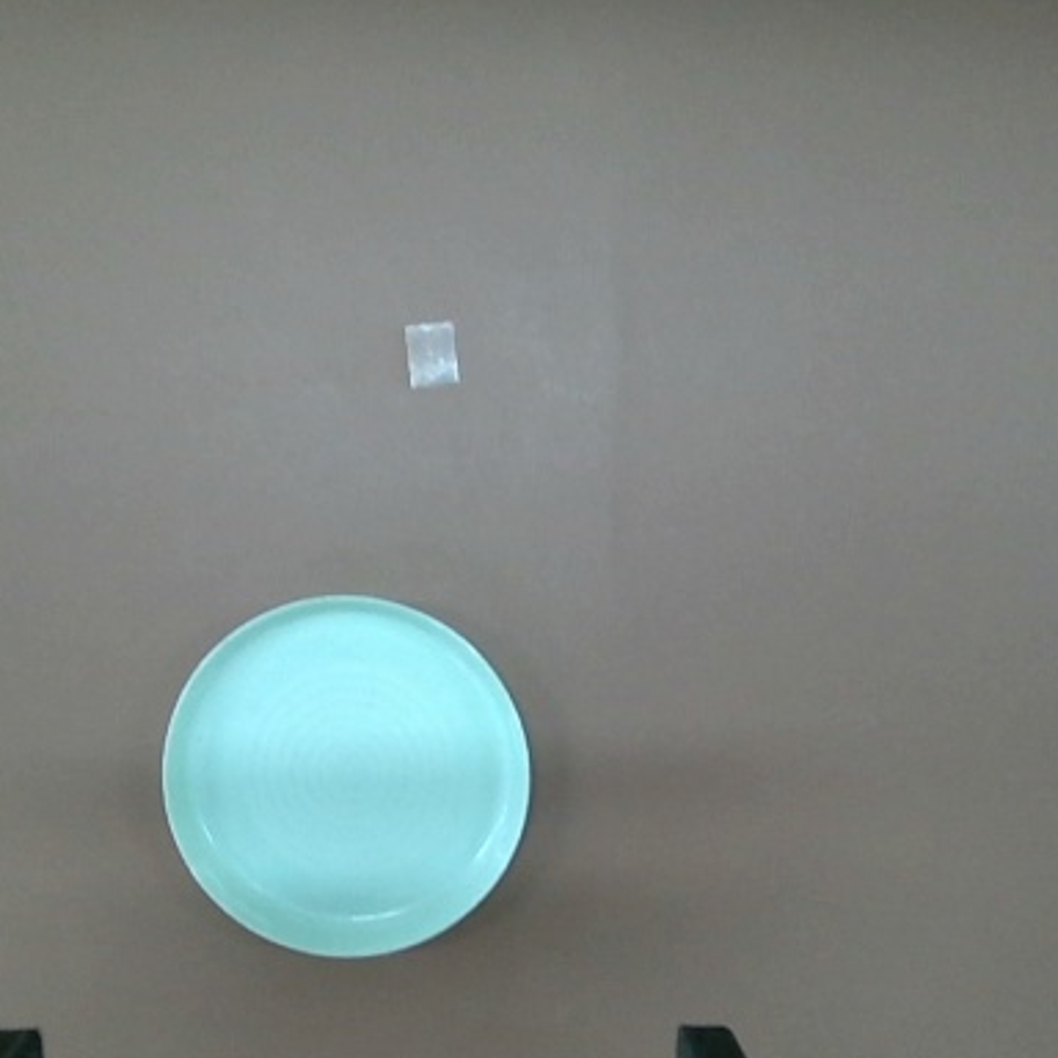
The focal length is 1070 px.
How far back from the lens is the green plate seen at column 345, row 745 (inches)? Approximately 21.7 in
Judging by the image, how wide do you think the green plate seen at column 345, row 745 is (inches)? Approximately 7.3 in
